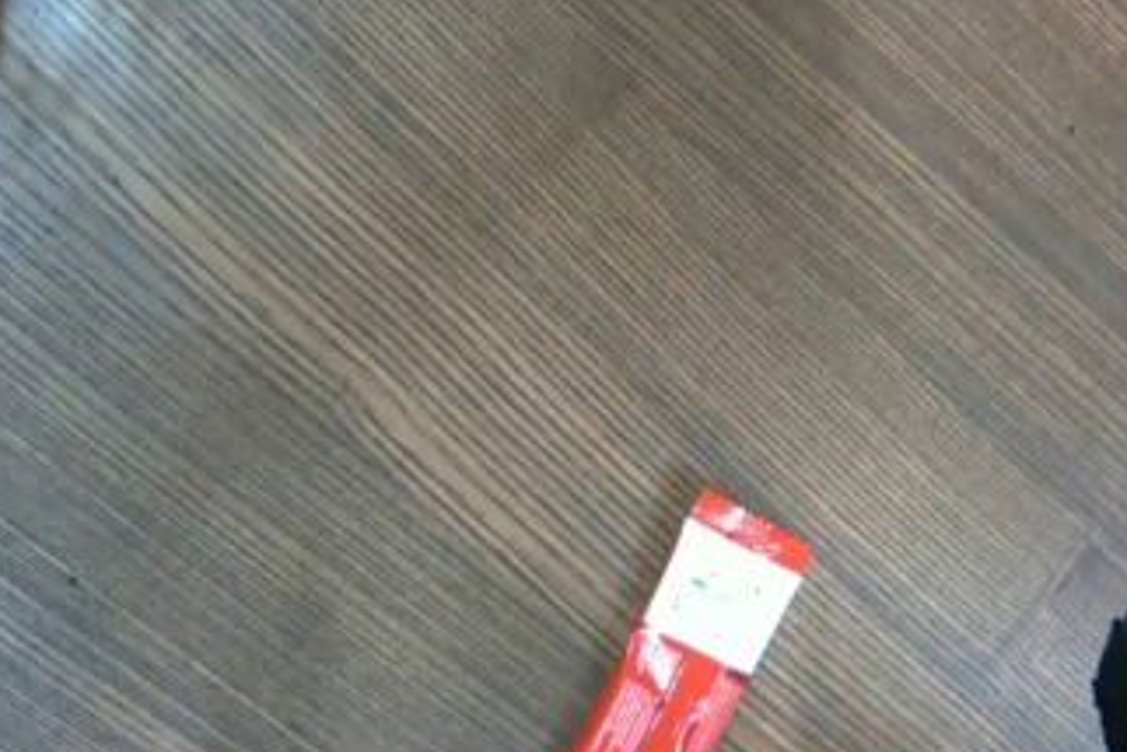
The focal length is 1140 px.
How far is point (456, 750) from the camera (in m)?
0.248
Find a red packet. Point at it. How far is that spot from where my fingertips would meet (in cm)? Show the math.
Where the fingertips would meet: pixel (533, 660), depth ~ 9.5 cm
Red packet: pixel (740, 557), depth ~ 25.6 cm
Ahead = object depth - fingertip depth = 25.6 - 9.5 = 16.1 cm
Right of the fingertips ~ 4.5 cm
Down from the fingertips ~ 3.4 cm
Distance = sqrt(ahead**2 + right**2 + down**2) = sqrt(16.1**2 + 4.5**2 + 3.4**2) = 17.1 cm
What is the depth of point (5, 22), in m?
0.234
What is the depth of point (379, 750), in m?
0.244
